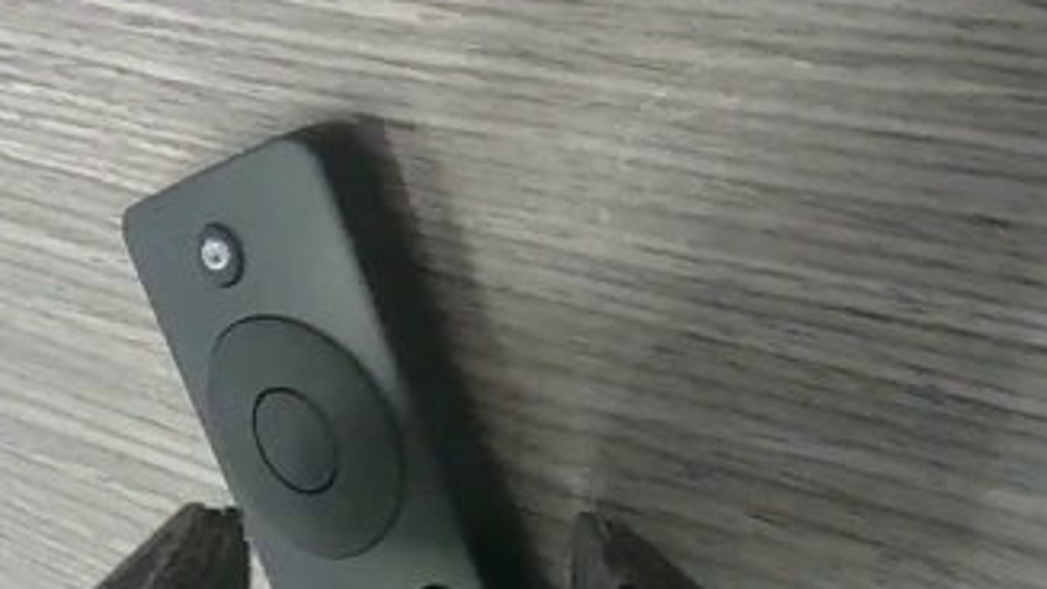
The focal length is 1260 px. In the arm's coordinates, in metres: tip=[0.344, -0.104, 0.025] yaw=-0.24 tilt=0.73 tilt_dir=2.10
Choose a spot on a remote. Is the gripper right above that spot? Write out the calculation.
Remote: at (276, 260)
Going straight down, the gripper lands at: (420, 540)
Offset right in the image: about -0.019 m
Offset up in the image: about 0.032 m
Image right, in the arm's axes = (cos(yaw), sin(yaw)) = (cos(-0.24), sin(-0.24)) = (0.971, -0.238)
Image up, in the arm's axes = (-sin(yaw), cos(yaw)) = (0.238, 0.971)
Move = offset right * image right + offset up * image up = -0.019 * (0.971, -0.238) + 0.032 * (0.238, 0.971) = (-0.011, 0.036) m
Goal = tip + move = (0.344, -0.104) + (-0.011, 0.036) = (0.333, -0.068) m
Length of the move = sqrt((-0.011)^2 + 0.036^2) = 0.038 m
Lined up (within 0.02 m)? 0.038 >= 0.02, so no
